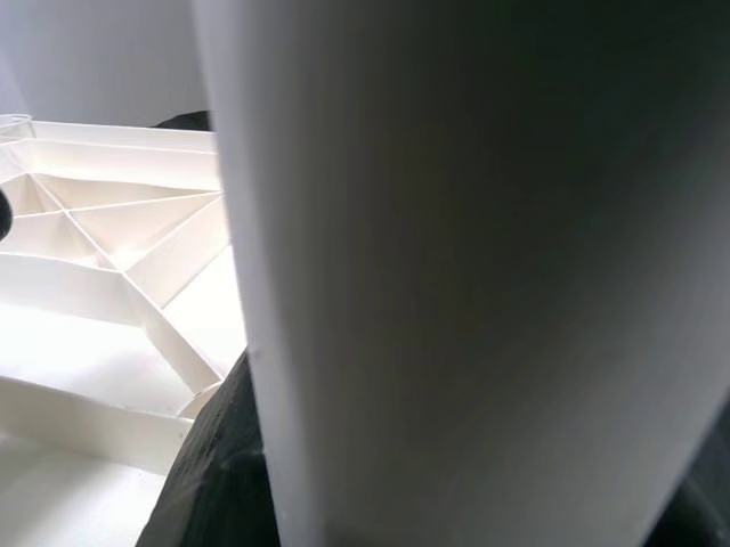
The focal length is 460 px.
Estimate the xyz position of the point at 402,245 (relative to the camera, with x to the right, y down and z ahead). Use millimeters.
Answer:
(4, -2, 53)

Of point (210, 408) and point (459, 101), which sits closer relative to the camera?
point (459, 101)

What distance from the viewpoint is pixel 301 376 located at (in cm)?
6.3

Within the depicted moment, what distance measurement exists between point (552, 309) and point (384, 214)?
0.90 inches

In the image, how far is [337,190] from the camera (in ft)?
0.173

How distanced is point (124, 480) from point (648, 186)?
7.64 inches

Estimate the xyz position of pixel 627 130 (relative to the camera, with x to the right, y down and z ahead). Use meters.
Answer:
(0.028, -0.014, 0.048)

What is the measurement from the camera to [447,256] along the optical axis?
0.053 metres

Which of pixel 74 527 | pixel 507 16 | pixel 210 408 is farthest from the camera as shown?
pixel 74 527

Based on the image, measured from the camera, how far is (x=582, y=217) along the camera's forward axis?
0.051m

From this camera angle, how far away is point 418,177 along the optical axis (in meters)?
0.050

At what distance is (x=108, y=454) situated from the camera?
18.0cm

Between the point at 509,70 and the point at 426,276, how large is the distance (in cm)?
2.3

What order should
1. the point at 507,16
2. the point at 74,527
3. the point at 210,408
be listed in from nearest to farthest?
the point at 507,16, the point at 210,408, the point at 74,527

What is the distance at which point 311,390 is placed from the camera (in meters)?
0.063

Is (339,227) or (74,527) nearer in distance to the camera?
(339,227)

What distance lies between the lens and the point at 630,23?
1.74 inches

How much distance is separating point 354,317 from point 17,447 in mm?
200

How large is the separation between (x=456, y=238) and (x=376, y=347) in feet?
0.056

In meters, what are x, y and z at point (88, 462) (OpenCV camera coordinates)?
(-0.107, 0.077, 0.180)

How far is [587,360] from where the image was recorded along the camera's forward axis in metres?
0.058
